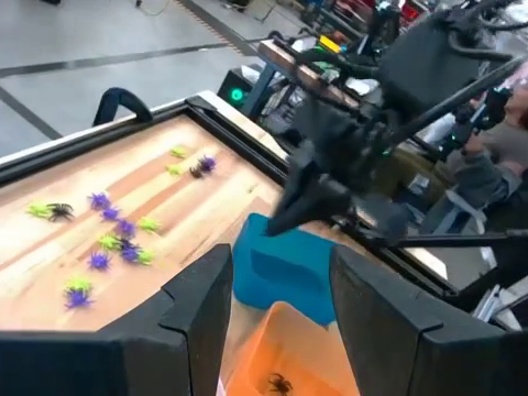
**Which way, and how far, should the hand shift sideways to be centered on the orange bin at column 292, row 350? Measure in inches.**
right 1.6 inches

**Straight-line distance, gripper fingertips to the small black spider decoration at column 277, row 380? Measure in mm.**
390 millimetres

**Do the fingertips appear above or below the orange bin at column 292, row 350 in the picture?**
above

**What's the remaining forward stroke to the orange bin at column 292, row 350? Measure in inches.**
10.7 inches

